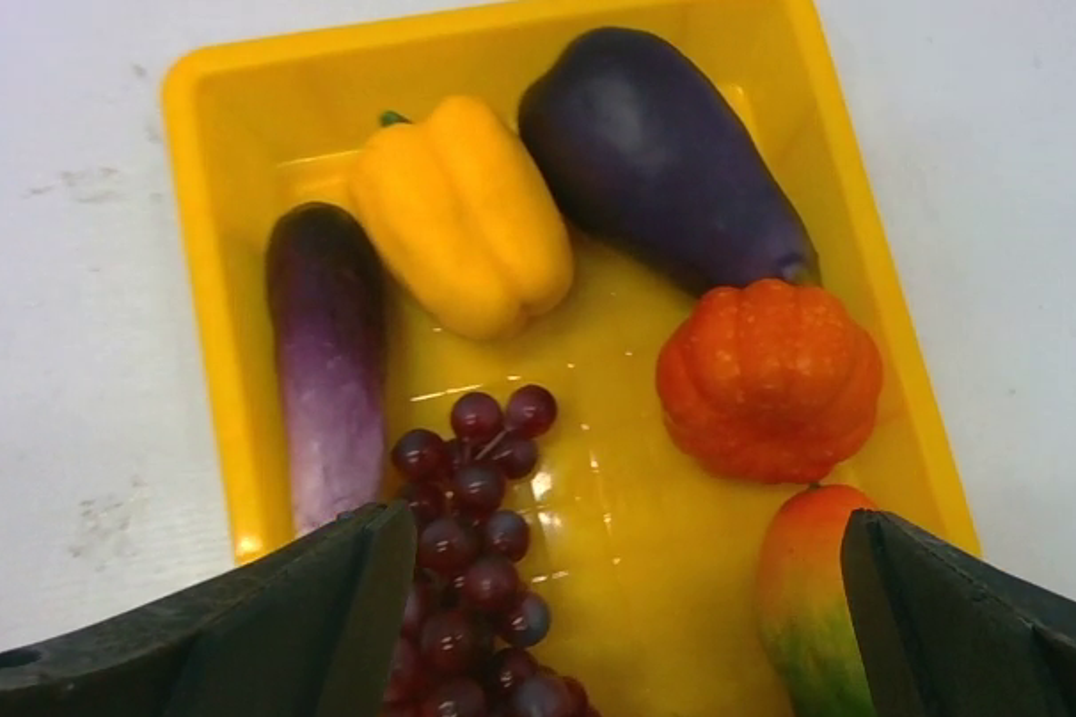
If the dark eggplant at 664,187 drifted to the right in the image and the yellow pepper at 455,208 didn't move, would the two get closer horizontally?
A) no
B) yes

A

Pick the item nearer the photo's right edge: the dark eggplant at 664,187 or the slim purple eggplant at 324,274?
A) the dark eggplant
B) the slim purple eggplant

A

